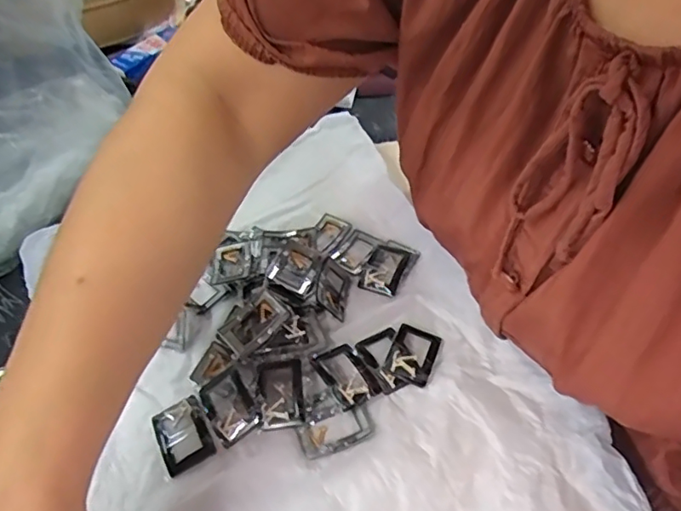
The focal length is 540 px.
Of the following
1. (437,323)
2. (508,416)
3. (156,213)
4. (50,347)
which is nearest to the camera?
(50,347)

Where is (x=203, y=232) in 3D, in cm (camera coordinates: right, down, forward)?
(-6.9, -1.1, 27.0)

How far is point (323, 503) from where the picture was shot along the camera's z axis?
283 millimetres

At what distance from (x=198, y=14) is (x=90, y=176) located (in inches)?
4.11

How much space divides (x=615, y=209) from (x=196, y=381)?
25.1 cm

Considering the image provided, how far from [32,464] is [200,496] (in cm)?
11.5

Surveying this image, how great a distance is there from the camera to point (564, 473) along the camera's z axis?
0.286 metres

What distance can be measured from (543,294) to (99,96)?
444 millimetres

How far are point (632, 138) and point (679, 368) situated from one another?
0.099 metres

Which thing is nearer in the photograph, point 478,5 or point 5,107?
point 478,5

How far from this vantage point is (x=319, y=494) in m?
0.287

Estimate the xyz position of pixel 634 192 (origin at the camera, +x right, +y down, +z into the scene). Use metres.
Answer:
(0.107, -0.023, 0.196)

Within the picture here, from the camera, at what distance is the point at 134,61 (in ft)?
2.236

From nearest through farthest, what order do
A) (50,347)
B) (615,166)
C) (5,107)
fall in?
(615,166), (50,347), (5,107)

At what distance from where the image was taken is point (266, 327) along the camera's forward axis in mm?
344

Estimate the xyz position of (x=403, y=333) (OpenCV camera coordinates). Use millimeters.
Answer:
(41, 51, 351)

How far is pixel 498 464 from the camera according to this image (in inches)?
11.34

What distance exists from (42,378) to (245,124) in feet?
0.496

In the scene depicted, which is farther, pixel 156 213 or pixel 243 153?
pixel 243 153

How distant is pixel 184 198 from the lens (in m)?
0.257

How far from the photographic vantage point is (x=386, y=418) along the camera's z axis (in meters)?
0.316

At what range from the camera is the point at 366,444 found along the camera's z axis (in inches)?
12.00

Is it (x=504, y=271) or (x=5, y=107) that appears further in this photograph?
(x=5, y=107)
